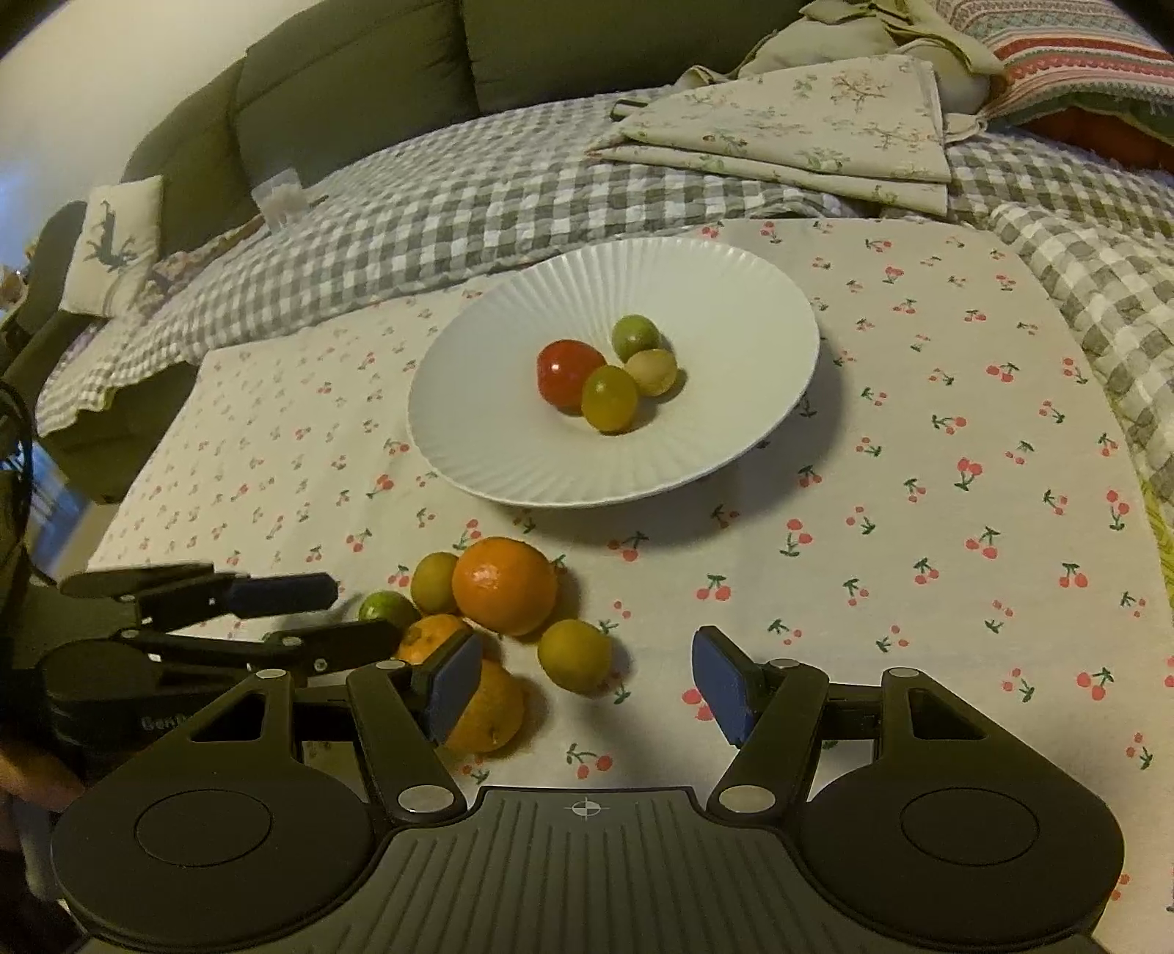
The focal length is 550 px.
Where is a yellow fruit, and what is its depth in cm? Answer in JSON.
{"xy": [572, 650], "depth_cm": 19.0}
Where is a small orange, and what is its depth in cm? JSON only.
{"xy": [503, 584], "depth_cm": 20.1}
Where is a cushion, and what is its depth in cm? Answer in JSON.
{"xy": [356, 78], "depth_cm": 72.2}
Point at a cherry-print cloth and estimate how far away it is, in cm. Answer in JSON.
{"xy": [943, 511], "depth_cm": 19.6}
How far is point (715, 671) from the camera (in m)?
0.111
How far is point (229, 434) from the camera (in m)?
0.411
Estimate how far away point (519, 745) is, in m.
0.193
